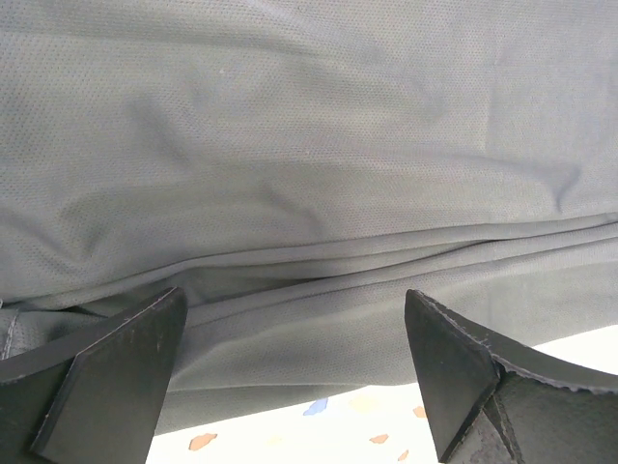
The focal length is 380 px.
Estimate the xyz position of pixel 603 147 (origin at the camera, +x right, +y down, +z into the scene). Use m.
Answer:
(0.178, -0.054, 0.229)

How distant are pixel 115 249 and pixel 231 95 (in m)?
0.080

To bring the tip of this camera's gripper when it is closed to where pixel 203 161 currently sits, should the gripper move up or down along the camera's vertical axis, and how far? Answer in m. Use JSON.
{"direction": "up", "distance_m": 0.055}

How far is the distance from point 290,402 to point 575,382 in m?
0.162

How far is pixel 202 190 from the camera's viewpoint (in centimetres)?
16.0

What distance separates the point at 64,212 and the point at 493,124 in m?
0.207

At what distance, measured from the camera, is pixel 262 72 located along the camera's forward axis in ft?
0.516

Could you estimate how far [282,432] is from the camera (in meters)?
0.204

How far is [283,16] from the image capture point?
155 millimetres

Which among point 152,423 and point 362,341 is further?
point 362,341

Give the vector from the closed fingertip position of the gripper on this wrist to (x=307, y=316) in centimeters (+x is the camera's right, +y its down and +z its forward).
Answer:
(0.4, 1.5, 3.6)

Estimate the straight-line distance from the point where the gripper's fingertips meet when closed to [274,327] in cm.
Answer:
3.7

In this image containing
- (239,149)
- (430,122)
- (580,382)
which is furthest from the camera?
(430,122)

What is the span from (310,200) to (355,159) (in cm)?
3.0

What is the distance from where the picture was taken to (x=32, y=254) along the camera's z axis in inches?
5.55

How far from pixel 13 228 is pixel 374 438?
0.212m

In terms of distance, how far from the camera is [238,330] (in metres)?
0.173

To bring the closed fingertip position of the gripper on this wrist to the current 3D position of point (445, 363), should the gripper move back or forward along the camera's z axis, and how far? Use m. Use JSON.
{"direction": "back", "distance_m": 0.044}

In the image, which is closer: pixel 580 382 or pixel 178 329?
pixel 580 382

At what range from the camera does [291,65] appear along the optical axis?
16.2cm

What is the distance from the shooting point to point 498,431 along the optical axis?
75mm

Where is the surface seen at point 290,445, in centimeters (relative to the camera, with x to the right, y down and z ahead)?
(-1.4, 11.7, 20.8)

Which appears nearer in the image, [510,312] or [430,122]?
[430,122]

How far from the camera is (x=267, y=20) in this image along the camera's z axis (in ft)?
0.503

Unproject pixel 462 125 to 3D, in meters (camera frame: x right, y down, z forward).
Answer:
(0.076, -0.057, 0.195)

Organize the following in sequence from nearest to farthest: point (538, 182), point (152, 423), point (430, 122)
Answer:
point (152, 423), point (430, 122), point (538, 182)

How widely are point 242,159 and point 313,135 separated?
34 millimetres
